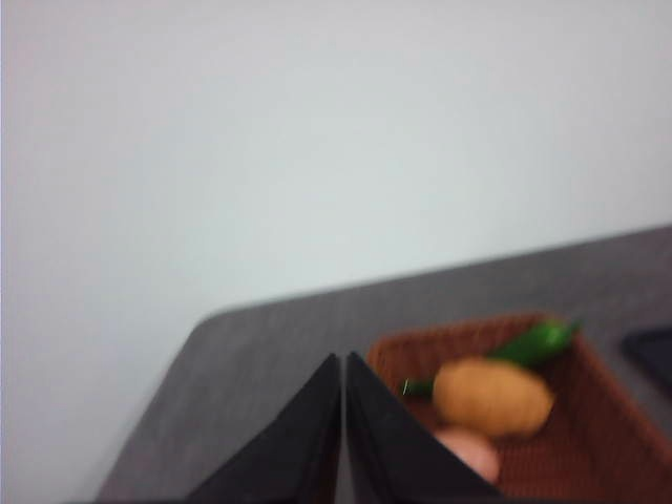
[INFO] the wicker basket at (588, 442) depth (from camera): 14.8 in
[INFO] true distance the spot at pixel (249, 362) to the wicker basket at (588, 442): 16.2 in
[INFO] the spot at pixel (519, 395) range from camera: 15.0 in
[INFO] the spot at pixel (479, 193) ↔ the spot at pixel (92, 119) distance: 22.8 in
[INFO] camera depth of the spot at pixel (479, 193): 29.5 in
